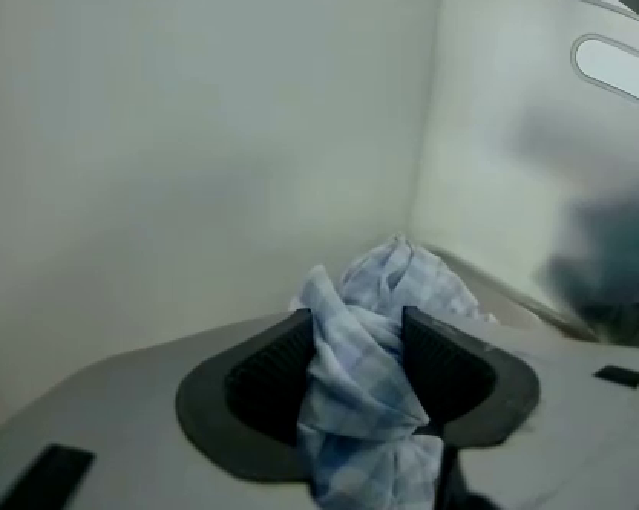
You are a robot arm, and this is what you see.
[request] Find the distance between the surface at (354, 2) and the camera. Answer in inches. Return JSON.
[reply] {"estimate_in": 7.3}
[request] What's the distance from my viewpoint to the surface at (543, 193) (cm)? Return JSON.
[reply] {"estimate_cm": 30.3}
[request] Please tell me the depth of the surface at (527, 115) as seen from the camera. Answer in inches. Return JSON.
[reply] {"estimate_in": 10.8}
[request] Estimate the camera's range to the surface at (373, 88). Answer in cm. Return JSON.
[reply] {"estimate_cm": 27.9}
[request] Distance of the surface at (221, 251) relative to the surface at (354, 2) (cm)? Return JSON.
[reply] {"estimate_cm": 39.7}
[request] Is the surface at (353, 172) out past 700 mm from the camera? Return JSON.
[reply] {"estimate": false}
